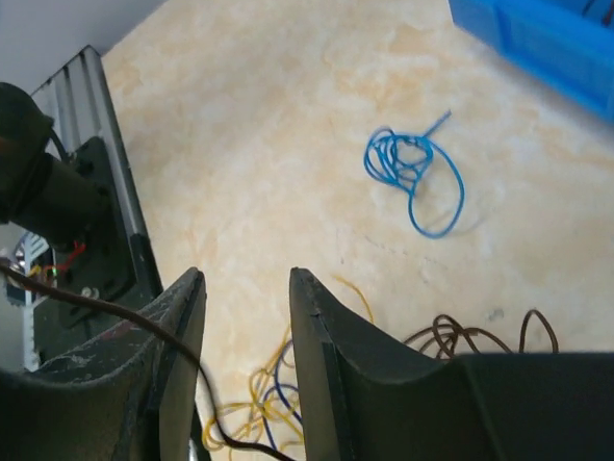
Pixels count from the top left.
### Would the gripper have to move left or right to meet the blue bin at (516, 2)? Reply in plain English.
Pretty sure it's right.

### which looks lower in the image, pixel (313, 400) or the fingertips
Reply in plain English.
In the image, pixel (313, 400) appears lower than the fingertips.

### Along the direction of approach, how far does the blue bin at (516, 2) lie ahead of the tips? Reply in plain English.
Roughly 0.136m ahead of the tips.

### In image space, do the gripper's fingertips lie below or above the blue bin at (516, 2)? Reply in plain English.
The gripper's fingertips appear below the blue bin at (516, 2) in the 2D image.

